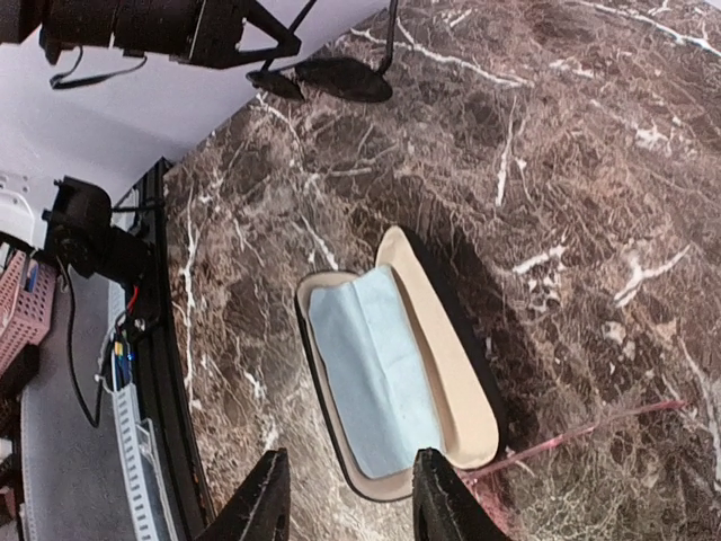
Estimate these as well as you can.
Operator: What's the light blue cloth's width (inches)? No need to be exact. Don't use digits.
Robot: Two inches.
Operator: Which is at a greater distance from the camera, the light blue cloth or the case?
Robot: The light blue cloth.
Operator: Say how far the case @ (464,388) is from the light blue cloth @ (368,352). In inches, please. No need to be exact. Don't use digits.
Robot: Three inches.
